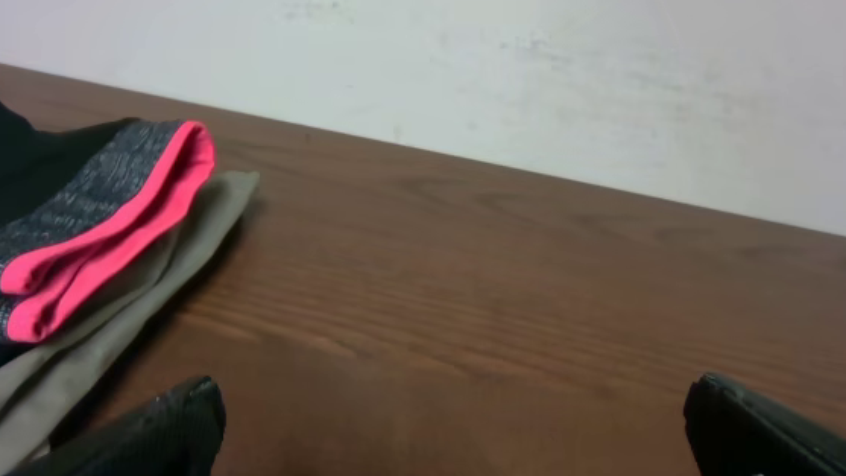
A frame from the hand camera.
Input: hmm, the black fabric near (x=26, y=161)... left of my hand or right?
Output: left
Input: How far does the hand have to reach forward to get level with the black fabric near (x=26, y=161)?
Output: around 20.6 cm
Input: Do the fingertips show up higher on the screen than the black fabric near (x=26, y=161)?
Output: no
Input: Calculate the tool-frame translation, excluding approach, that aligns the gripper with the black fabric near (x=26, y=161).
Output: left: 25.6 cm, down: 2.1 cm
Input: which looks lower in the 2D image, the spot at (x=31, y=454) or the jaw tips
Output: the spot at (x=31, y=454)
